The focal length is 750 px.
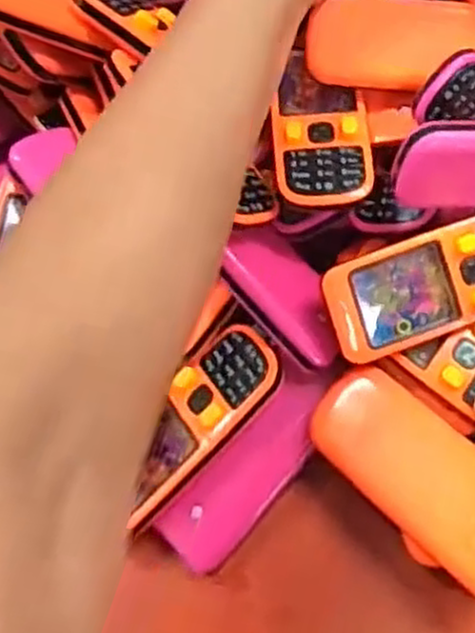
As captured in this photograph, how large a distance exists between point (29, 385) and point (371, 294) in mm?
169

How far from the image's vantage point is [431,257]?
1.108 feet

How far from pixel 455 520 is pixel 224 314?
0.137m

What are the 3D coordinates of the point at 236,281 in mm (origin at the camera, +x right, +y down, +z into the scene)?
(0, -17, 343)

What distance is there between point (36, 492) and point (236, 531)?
161 mm

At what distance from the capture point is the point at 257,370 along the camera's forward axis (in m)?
0.356

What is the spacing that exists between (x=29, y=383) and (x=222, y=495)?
0.161m

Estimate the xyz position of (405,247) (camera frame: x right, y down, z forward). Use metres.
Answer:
(0.075, -0.030, 0.329)

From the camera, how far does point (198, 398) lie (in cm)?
36.6

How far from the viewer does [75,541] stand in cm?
22.6

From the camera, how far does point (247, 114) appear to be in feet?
0.914

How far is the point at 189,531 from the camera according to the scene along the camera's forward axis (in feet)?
1.179

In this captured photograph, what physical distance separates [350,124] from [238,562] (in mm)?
200

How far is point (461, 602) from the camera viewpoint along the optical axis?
13.26 inches

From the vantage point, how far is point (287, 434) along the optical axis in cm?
36.5

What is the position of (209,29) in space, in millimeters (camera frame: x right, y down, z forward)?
(-11, -107, 273)

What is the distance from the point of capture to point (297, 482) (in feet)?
1.189
